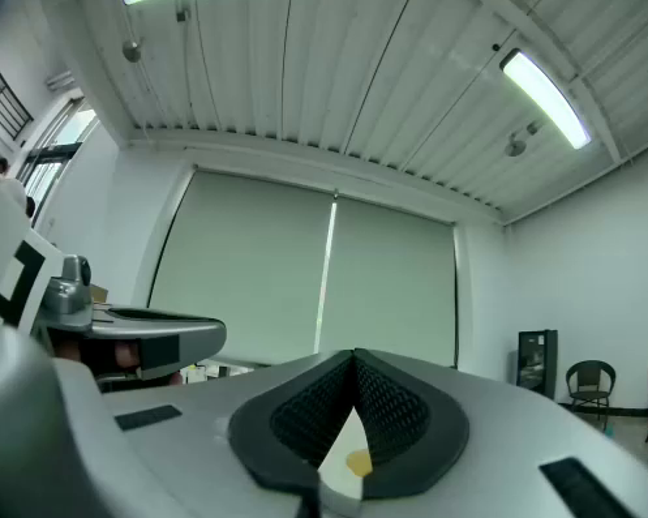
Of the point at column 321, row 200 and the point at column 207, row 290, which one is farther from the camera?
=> The point at column 321, row 200
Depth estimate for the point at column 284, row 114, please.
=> 163 centimeters
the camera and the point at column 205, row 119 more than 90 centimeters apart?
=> Yep
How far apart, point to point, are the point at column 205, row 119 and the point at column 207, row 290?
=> 178 centimeters
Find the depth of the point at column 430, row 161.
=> 183 centimeters
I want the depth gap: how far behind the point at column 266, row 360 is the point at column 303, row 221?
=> 40 centimeters
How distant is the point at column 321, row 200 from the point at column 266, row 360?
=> 173 centimeters
